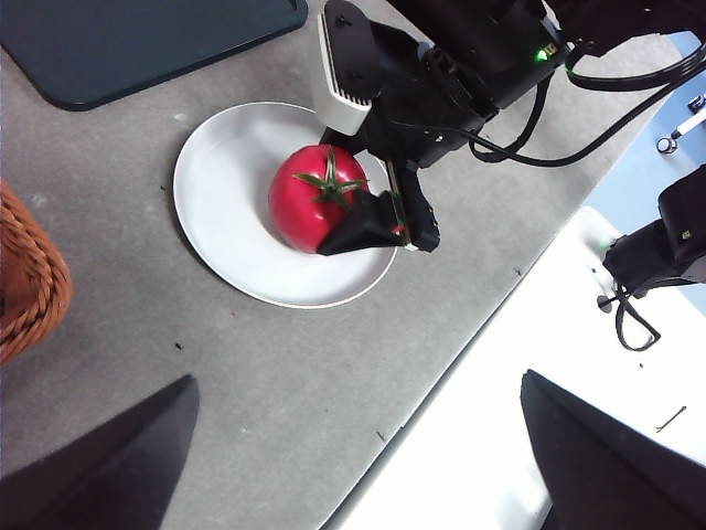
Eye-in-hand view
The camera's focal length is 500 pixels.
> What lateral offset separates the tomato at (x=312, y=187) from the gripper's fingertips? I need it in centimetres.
3.6 centimetres left or so.
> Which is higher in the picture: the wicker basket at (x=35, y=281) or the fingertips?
In the picture, the wicker basket at (x=35, y=281) appears higher than the fingertips.
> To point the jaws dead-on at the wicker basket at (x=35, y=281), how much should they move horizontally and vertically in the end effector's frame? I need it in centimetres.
It's 17.4 centimetres left and 3.0 centimetres down in the gripper's frame.
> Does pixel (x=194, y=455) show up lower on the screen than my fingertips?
Yes.
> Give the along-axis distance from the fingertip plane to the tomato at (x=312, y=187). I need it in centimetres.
Approximately 25.0 centimetres.
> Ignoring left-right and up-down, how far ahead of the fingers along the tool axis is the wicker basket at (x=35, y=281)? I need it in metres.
Estimated 0.143 metres.
